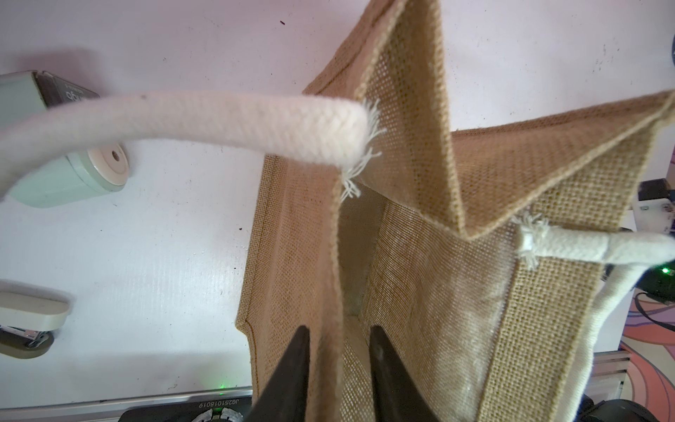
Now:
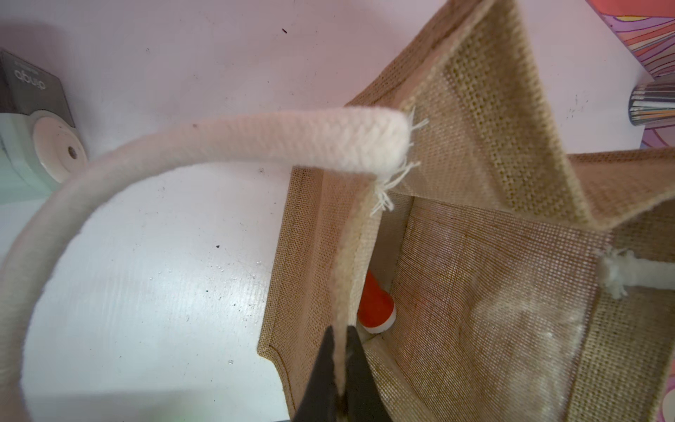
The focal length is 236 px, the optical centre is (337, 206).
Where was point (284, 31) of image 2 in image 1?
[281, 22]
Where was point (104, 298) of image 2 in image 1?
[152, 276]
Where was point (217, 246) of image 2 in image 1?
[240, 229]
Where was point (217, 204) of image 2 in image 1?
[236, 191]
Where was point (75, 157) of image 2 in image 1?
[118, 159]
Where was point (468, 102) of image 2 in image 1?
moved
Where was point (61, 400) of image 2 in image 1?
[130, 358]
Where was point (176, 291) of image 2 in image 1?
[209, 269]
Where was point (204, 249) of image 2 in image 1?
[229, 231]
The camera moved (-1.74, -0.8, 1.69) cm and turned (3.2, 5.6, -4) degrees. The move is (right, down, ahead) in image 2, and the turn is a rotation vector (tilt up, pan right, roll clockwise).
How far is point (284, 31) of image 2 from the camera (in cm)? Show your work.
Match in image 1: (281, 22)
Lens distortion: small, but non-square pixels can throw off triangulation
Depth by eye ~ 24.0 cm
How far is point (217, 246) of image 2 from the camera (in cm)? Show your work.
Match in image 1: (240, 229)
Lens distortion: small
Without the rotation = (240, 229) rotated by (-3.2, -5.6, 4) degrees = (209, 236)
Shift in y = 236 - 246 = -10 px
Pixels from centre = 236 - 206 = 30 px
Depth = (focal length * move down - pixels from centre * move ahead) / shift = (236 * (-0.8) - 30 * 1.69) / (-10) = (-188.8 - 50.7) / (-10) = -239.5 / (-10) = 23.9 cm
